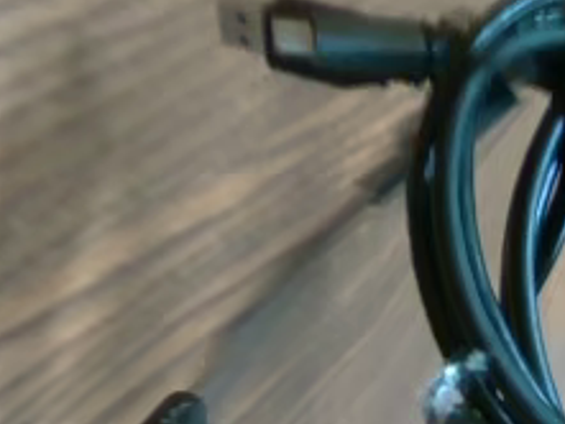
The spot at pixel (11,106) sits 180 mm from the camera.
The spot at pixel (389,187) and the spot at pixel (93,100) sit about 174 mm from each other.
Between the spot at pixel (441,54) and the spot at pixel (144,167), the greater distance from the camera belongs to the spot at pixel (144,167).
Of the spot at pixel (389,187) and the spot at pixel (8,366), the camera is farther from the spot at pixel (389,187).
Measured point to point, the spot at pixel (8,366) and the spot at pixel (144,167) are 61 mm apart.
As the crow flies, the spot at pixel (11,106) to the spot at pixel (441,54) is 93 mm.
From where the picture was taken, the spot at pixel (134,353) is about 214 mm away.
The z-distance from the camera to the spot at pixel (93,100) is 202 mm.
